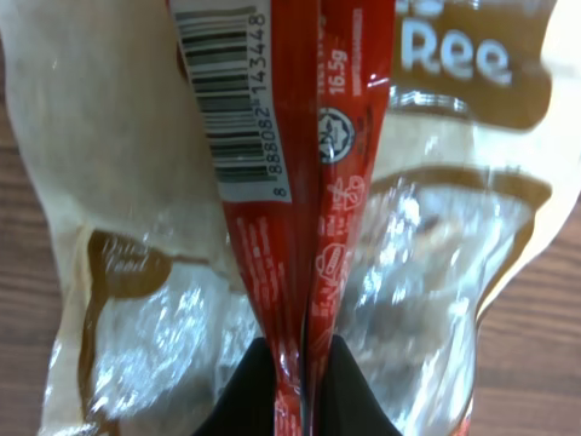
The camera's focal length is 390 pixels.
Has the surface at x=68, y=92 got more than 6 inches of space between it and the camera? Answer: No.
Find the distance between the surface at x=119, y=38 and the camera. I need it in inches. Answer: 3.2
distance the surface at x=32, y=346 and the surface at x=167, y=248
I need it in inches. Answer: 2.7
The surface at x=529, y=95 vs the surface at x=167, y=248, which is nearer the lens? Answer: surface at x=529, y=95
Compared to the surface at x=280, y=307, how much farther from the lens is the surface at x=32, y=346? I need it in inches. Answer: 1.9
